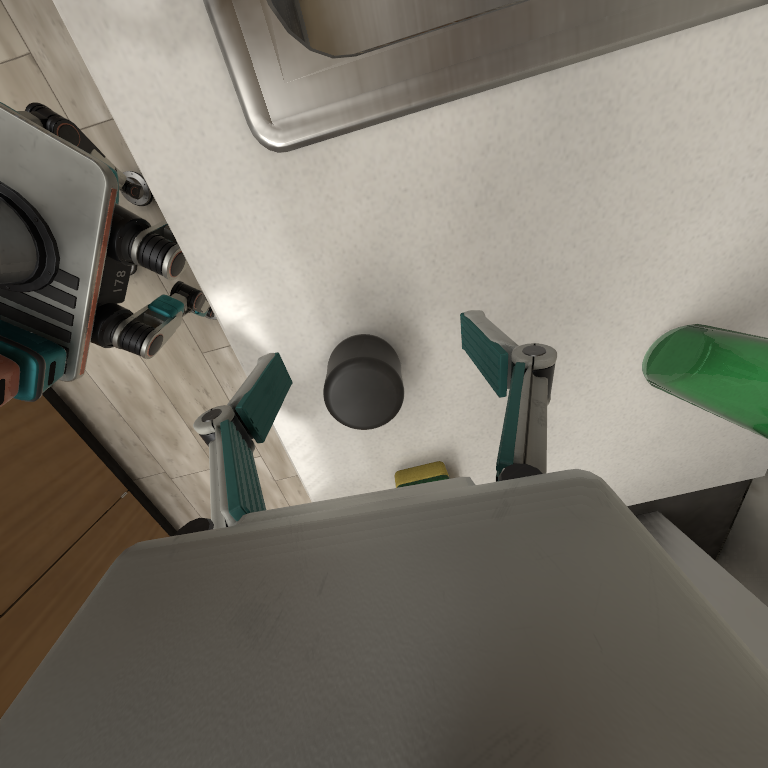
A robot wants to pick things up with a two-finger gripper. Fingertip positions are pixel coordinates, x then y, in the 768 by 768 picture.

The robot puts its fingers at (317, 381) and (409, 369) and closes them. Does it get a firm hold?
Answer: Yes

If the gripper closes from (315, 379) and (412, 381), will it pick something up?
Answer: Yes

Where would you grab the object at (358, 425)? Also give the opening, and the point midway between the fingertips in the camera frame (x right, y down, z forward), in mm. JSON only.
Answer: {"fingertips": [[315, 379], [412, 381]], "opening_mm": 89, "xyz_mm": [-18, -3, 254]}

